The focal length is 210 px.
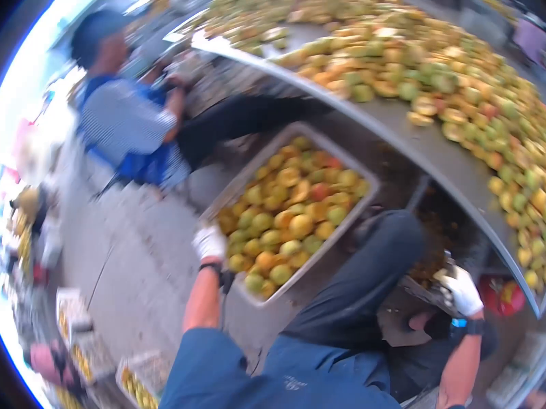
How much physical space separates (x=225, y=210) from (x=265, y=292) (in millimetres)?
288

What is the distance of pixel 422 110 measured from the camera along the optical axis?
41.5 cm

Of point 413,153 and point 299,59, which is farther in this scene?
point 299,59

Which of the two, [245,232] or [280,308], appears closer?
[245,232]

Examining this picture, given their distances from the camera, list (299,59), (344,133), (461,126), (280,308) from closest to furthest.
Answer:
(461,126) < (299,59) < (280,308) < (344,133)

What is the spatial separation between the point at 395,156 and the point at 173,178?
0.885 metres

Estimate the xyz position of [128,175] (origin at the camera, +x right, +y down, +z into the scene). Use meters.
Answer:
(-0.561, -0.114, 0.660)

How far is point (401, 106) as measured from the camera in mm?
463

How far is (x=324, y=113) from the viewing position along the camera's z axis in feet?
3.048

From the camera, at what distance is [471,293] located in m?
0.256

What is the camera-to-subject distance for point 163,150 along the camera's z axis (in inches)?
25.19

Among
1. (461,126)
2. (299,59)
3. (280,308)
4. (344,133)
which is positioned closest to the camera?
(461,126)

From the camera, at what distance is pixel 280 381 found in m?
0.223

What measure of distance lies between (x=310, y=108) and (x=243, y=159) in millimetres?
406

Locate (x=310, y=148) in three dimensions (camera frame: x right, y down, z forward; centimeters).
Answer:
(11.8, -17.8, 64.4)

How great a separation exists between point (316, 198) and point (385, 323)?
1.997 feet

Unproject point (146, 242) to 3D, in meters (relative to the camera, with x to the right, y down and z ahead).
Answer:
(-0.705, 0.199, 0.988)

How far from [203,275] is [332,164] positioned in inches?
19.37

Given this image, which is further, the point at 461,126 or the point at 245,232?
the point at 245,232

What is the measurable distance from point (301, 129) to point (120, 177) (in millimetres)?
697

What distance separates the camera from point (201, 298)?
38.9cm

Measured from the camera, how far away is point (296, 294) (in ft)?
2.526

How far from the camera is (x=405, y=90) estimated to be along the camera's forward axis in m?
0.429
